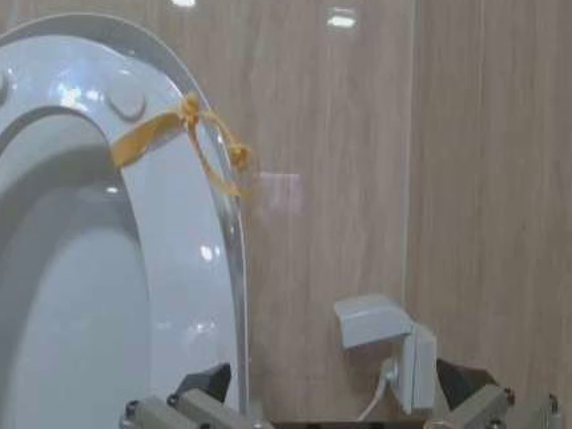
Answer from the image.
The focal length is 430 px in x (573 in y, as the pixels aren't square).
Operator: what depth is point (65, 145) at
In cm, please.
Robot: 46.6 centimetres
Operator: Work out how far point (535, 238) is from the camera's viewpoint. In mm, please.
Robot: 478 millimetres
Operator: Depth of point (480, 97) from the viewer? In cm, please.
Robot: 62.3 centimetres
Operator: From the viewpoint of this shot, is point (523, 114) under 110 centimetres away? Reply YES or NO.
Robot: YES
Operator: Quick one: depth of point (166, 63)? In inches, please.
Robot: 20.3 inches
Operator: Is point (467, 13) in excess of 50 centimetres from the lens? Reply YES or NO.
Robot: YES
